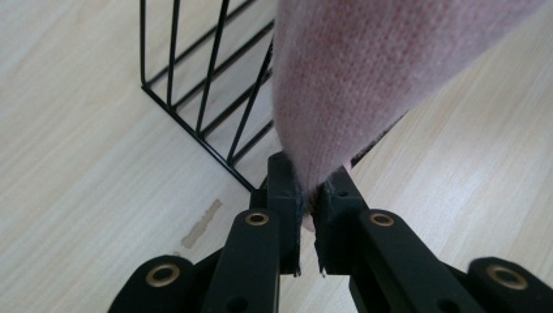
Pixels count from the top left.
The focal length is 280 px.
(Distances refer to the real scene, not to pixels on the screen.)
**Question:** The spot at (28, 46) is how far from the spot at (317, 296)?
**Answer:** About 310 millimetres apart.

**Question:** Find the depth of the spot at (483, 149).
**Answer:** 221 millimetres.

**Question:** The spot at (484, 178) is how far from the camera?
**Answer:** About 215 millimetres.

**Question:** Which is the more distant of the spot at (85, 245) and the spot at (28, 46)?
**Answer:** The spot at (28, 46) is farther.

